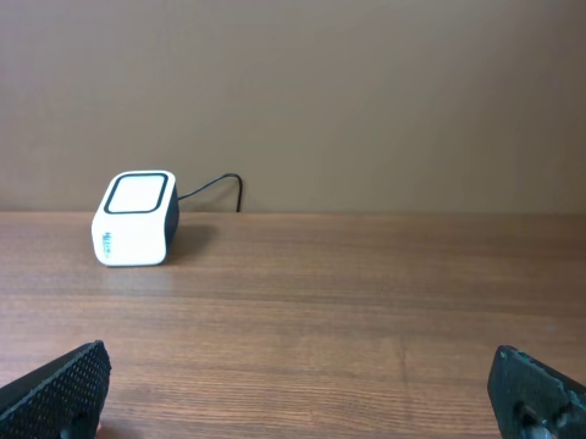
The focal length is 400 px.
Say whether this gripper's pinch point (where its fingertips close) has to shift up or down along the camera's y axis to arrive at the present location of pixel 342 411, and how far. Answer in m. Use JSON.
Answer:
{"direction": "down", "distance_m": 0.112}

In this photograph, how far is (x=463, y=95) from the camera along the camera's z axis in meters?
0.550

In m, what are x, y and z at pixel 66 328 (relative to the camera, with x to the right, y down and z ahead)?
(-0.226, 0.109, 0.396)

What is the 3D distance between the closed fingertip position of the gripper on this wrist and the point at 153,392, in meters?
0.276

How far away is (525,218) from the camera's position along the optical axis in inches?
23.42

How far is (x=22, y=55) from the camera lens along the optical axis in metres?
0.571

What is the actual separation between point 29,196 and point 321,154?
0.497 m

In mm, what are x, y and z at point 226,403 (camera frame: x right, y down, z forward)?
(-52, 145, 312)

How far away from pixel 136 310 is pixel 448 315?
1.064 feet

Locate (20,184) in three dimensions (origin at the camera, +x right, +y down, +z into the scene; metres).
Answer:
(-0.455, -0.058, 0.662)

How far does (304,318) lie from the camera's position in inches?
15.80

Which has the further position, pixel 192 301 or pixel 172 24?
pixel 172 24

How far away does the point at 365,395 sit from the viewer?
314 mm

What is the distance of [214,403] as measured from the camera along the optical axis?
1.024 feet

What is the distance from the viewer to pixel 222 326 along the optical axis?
39.3 centimetres

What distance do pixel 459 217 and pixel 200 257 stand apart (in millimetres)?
391

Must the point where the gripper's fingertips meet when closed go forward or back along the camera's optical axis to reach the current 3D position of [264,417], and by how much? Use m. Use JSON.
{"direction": "forward", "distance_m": 0.203}

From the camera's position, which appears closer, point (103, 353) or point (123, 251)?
point (103, 353)

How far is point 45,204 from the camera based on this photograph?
2.214 ft

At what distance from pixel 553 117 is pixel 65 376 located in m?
0.656

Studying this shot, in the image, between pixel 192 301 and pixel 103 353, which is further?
pixel 192 301

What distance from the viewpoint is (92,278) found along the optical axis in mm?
479

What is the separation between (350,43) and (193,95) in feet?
0.772

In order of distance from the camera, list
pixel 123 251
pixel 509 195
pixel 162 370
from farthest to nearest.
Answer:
pixel 509 195
pixel 123 251
pixel 162 370

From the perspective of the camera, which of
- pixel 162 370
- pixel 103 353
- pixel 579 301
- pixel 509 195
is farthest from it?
pixel 509 195

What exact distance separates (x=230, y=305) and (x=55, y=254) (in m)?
0.280

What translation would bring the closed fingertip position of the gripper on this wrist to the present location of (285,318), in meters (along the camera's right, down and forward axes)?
(-0.009, 0.066, 0.307)
